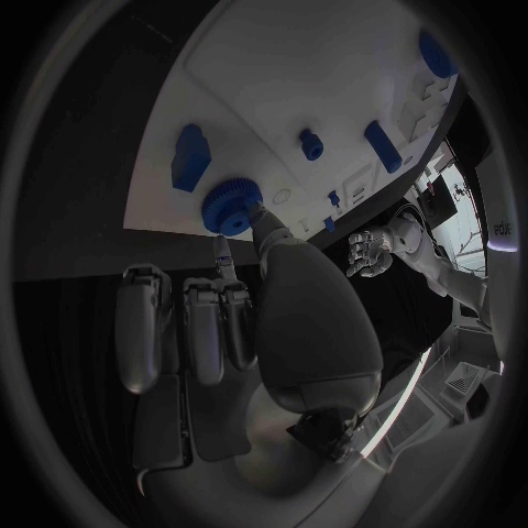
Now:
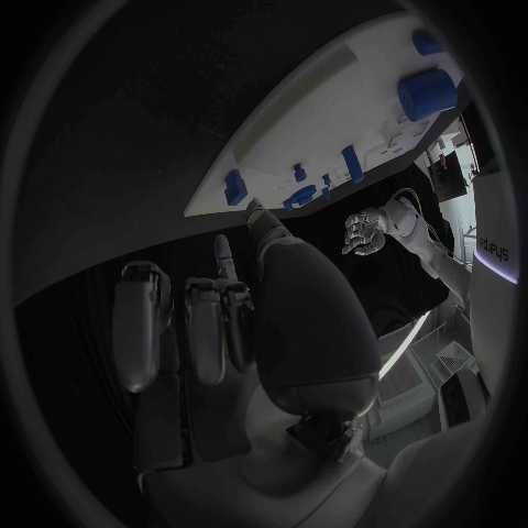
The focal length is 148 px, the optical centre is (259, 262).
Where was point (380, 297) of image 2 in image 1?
[383, 337]
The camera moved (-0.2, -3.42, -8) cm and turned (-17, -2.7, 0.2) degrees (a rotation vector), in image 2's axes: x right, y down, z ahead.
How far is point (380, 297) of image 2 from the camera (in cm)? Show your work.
Same point in image 1: (383, 337)
Lens distortion: too large to triangulate
Depth ≈ 100.8 cm
